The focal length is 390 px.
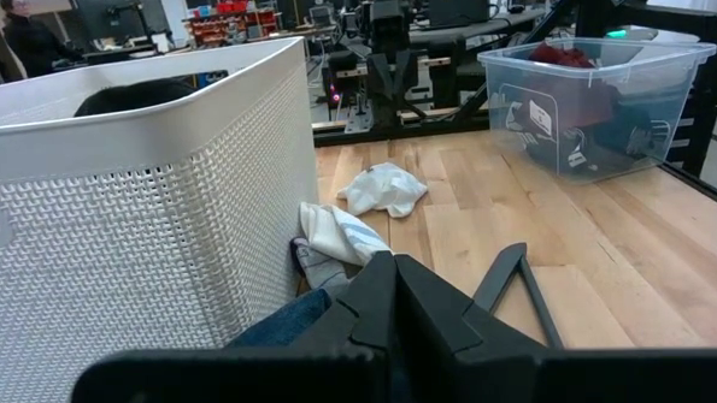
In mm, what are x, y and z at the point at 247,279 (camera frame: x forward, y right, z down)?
(235, -67, 47)

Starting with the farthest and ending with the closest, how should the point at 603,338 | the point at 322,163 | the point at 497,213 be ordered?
the point at 322,163
the point at 497,213
the point at 603,338

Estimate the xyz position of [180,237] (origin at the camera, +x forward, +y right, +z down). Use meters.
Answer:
(0.191, -0.088, 0.018)

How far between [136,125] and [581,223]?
38.9 cm

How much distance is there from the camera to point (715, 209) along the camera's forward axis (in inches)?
14.64

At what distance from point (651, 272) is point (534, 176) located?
7.29 inches

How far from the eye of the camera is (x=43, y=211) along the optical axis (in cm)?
17.9

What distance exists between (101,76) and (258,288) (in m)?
0.411

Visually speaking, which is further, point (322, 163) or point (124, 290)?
point (322, 163)

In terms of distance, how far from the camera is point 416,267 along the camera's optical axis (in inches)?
3.73

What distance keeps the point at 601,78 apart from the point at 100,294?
1.612 feet

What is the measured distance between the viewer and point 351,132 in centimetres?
72.1

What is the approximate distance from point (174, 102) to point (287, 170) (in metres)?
0.172

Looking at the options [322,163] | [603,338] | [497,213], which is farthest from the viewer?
[322,163]

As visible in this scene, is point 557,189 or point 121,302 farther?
point 557,189

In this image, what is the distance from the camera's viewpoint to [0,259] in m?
0.191

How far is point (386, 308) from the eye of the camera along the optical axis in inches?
2.84

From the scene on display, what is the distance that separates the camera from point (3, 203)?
0.577 feet

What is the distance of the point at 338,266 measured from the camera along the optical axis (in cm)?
33.8

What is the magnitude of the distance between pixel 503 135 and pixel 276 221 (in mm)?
425

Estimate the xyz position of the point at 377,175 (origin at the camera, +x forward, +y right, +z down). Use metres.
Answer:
(0.519, 0.025, -0.035)

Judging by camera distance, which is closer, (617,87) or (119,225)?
(119,225)

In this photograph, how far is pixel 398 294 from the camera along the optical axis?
0.293ft
